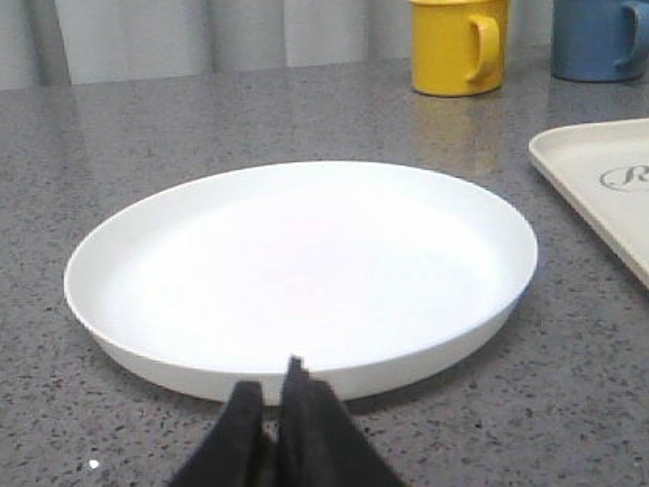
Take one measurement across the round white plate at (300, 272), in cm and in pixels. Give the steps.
True size ≈ 17.0 cm
Edges: (64, 292), (534, 272)
Apparent size = √((534 - 64)² + (292 - 272)²) = 470 px
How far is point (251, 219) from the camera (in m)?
0.378
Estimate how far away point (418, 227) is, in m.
0.347
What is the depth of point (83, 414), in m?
0.250
